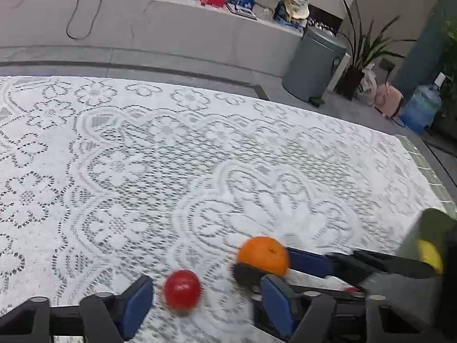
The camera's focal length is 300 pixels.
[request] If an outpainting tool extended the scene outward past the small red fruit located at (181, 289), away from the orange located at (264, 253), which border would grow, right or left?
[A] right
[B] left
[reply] [B] left
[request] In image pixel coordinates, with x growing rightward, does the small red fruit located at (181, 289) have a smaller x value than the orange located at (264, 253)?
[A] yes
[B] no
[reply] [A] yes
